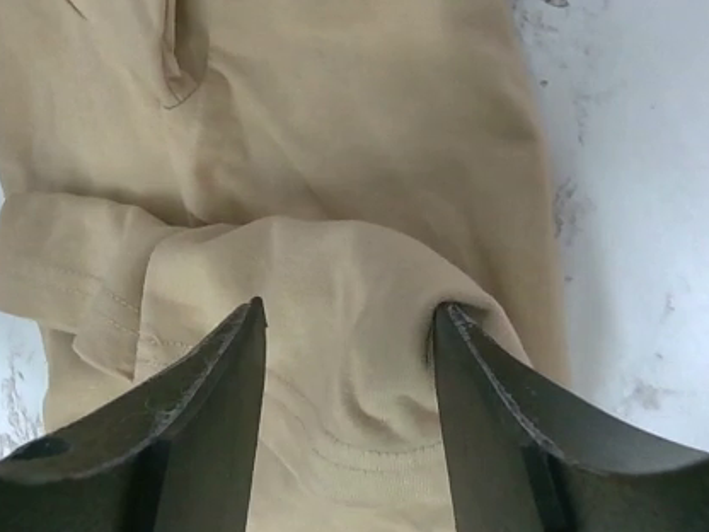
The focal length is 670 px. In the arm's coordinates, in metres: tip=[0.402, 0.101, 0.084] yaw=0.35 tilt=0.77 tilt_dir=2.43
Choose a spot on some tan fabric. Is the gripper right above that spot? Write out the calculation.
Tan fabric: at (266, 101)
Where the gripper would land: (374, 300)
Gap right in the picture: about -0.057 m
Gap up in the picture: about 0.046 m
Picture right, in the arm's axes = (cos(yaw), sin(yaw)) = (cos(0.35), sin(0.35)) = (0.939, 0.343)
Picture up, in the arm's axes = (-sin(yaw), cos(yaw)) = (-0.343, 0.939)
Move = gap right * picture right + gap up * picture up = -0.057 * (0.939, 0.343) + 0.046 * (-0.343, 0.939) = (-0.069, 0.024) m
Target = tip + move = (0.402, 0.101) + (-0.069, 0.024) = (0.333, 0.125) m
Distance to move = sqrt((-0.069)^2 + 0.024^2) = 0.073 m
Lined up (within 0.02 m)? 0.073 >= 0.02, so no
